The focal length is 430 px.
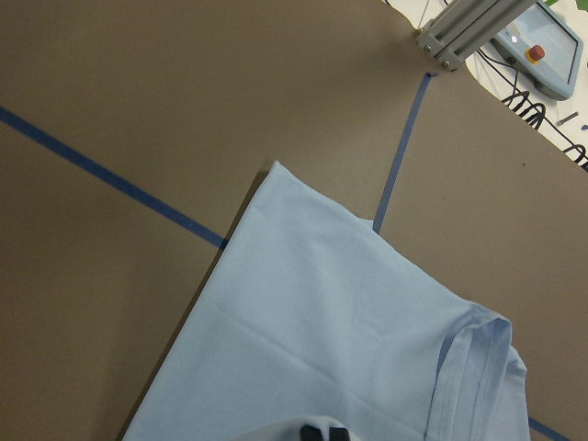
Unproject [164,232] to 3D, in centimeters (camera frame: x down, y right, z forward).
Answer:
(0.7, -9.3, 30.7)

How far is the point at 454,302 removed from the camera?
0.40m

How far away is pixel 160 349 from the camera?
279 millimetres

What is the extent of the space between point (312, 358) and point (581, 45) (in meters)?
0.93

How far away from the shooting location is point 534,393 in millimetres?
399

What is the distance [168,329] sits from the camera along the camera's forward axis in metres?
0.28

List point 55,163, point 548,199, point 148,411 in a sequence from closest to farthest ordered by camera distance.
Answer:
point 148,411
point 55,163
point 548,199

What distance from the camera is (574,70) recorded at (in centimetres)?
84.1

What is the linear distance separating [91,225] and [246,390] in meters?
0.15

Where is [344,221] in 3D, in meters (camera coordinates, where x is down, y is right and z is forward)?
(-0.001, 0.045, 0.379)

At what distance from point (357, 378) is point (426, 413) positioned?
6.9 centimetres

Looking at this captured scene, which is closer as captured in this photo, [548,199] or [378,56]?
[378,56]

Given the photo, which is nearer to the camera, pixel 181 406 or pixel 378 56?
pixel 181 406

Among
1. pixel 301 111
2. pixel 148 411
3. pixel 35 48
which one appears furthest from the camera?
pixel 301 111

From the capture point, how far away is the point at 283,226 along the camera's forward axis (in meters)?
0.35

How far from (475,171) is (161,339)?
381mm

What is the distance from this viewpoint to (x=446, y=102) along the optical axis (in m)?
0.51

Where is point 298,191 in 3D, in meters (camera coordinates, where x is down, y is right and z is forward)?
(-0.027, 0.003, 0.369)

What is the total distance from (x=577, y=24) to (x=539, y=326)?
820 millimetres

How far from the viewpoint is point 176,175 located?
0.33m

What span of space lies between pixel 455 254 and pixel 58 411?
1.159 feet

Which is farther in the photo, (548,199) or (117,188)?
(548,199)

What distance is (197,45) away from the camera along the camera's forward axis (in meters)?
0.38
